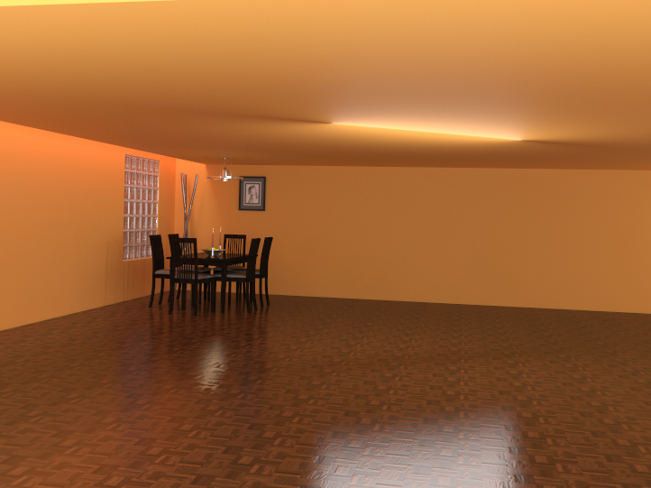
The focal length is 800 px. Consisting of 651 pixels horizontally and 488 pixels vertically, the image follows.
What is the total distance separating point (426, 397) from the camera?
190 inches

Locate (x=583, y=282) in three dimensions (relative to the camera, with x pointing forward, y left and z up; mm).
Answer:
(9950, -3143, -471)

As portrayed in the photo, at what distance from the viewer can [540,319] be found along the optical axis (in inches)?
348

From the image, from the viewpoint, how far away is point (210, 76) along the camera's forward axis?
377cm

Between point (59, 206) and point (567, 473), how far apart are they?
18.7ft

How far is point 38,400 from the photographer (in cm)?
437

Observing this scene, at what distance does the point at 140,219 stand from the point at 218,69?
637 centimetres

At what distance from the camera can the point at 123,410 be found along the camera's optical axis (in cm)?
421

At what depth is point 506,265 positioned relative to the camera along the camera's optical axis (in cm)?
1009

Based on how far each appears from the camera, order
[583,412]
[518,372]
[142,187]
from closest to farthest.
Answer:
[583,412] < [518,372] < [142,187]

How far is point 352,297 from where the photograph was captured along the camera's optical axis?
10.4 metres

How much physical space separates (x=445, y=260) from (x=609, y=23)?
7660mm

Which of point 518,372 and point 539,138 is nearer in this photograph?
point 518,372

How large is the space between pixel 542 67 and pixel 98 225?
243 inches

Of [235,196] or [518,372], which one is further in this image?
[235,196]

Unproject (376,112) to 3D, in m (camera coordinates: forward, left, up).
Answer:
(4.95, -0.31, 0.81)

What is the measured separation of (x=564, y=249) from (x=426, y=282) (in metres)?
1.73

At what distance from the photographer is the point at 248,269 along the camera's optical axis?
856cm

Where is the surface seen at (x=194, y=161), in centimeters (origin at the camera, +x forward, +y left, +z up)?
(1024, 170, 106)

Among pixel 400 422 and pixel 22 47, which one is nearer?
pixel 22 47

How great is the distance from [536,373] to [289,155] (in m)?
4.04

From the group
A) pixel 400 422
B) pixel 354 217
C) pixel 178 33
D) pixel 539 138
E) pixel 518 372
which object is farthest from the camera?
pixel 354 217

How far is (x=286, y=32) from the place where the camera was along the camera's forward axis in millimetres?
2822
